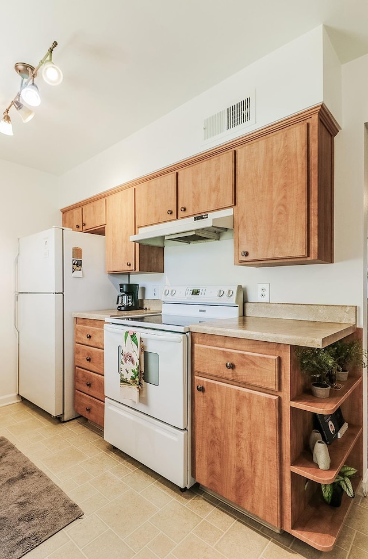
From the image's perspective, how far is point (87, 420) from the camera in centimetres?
272

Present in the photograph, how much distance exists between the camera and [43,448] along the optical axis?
7.37ft

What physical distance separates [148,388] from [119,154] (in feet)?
6.98

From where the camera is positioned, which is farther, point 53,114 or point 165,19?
point 53,114

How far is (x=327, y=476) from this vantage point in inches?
50.1

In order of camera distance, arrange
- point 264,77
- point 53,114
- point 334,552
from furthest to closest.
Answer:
point 53,114 → point 264,77 → point 334,552

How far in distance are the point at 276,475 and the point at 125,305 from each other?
1.88m

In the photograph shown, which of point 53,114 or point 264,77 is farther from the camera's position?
point 53,114

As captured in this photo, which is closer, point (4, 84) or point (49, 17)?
point (49, 17)

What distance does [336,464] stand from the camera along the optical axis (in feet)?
4.51

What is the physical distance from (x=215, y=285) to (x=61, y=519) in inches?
66.1

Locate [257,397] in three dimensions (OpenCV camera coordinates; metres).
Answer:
(0.34, 0.55, 1.42)

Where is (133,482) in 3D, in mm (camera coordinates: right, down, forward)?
(-304, 1229, 1838)

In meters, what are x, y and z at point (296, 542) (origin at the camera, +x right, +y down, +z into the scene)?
(0.52, 1.21, 1.40)

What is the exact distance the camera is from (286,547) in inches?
54.1

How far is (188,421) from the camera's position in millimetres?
1715

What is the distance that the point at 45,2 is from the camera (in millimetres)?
1437

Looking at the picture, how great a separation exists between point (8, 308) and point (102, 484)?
2.13 m

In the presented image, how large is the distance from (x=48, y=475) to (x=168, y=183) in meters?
2.17

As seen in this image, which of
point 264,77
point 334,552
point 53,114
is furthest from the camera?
point 53,114

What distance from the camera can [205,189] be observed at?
2123mm

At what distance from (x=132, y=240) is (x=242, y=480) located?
5.91 ft

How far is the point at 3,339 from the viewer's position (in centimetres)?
316
